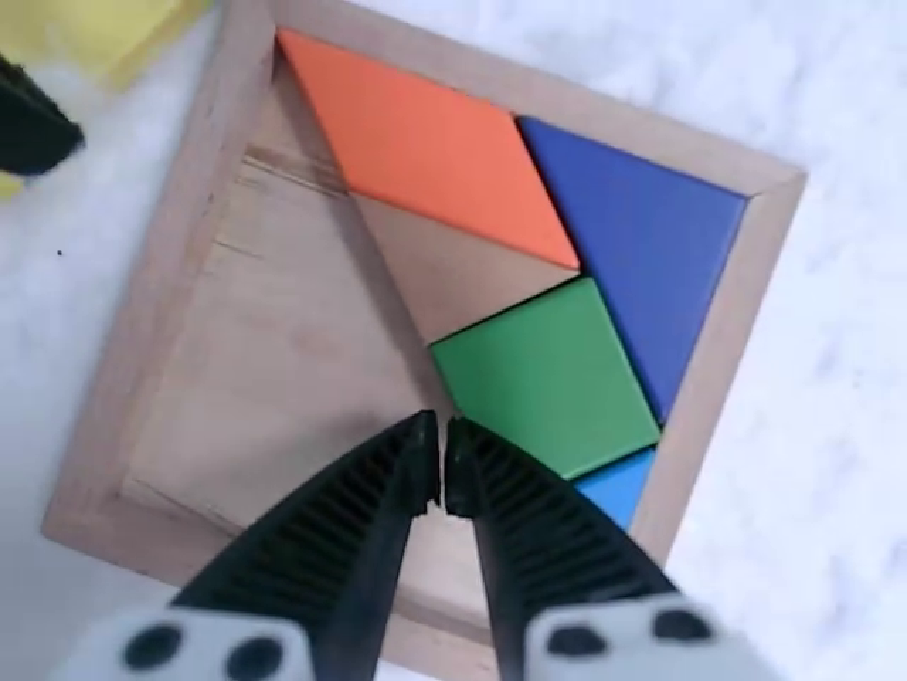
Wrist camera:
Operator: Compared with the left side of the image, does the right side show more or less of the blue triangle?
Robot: more
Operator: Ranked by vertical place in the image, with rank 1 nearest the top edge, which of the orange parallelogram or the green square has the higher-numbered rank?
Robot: the green square
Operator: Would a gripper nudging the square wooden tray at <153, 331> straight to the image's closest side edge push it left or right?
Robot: left
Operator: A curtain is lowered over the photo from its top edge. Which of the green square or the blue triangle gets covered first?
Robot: the blue triangle
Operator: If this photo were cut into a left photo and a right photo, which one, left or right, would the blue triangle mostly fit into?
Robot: right
